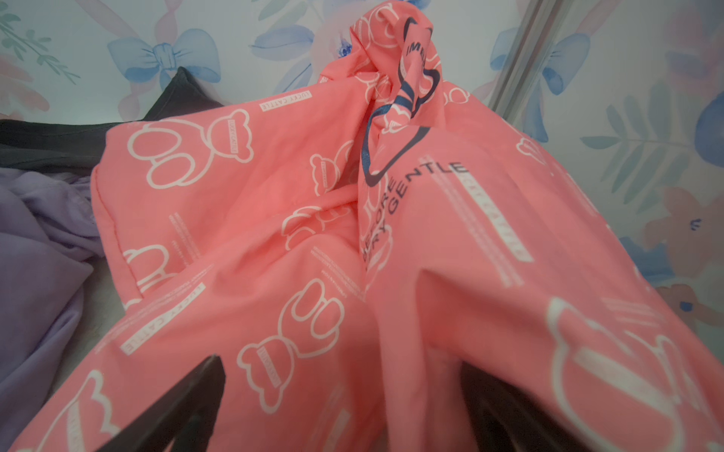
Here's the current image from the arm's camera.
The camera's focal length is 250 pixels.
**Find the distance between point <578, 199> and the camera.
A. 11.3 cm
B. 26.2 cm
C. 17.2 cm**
C

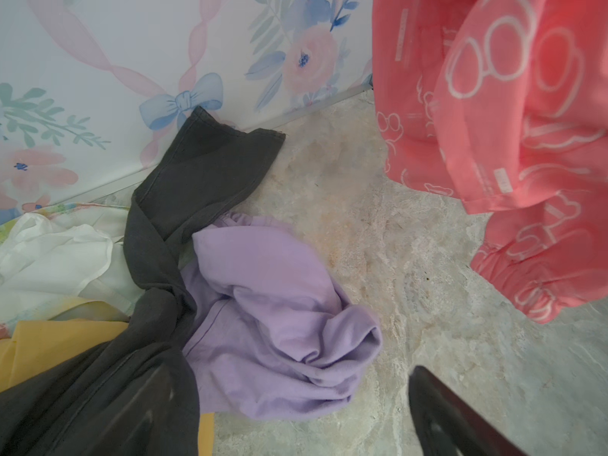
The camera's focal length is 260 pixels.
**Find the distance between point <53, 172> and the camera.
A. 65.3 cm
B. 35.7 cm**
B

